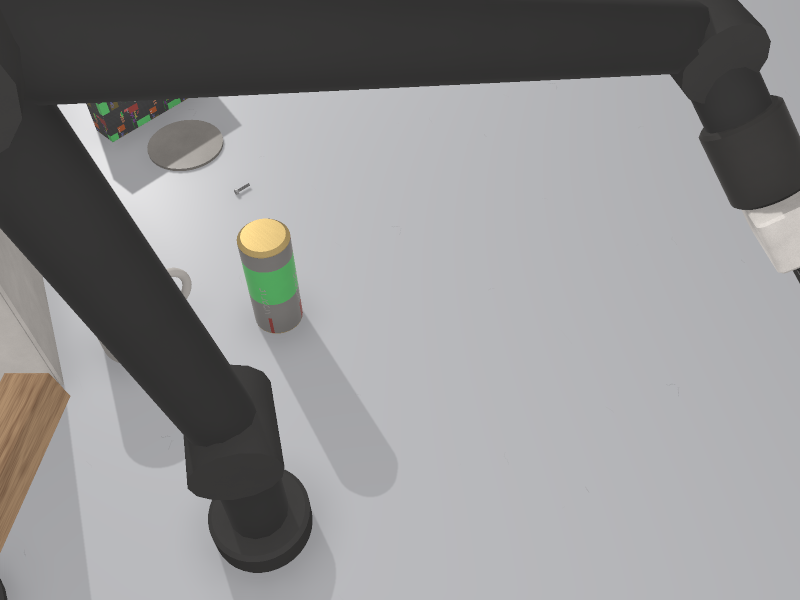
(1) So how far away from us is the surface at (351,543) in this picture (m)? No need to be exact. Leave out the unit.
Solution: 0.70
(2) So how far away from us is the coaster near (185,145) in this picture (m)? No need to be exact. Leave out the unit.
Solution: 1.04
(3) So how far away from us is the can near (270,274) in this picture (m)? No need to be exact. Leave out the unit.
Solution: 0.77
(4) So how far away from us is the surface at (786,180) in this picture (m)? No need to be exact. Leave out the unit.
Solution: 0.60
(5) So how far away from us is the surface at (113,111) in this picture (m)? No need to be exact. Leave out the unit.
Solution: 1.02
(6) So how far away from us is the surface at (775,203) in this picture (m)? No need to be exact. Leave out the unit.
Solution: 0.61
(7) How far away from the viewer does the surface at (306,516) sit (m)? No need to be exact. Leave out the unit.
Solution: 0.69
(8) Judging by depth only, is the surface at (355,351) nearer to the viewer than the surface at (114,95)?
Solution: No
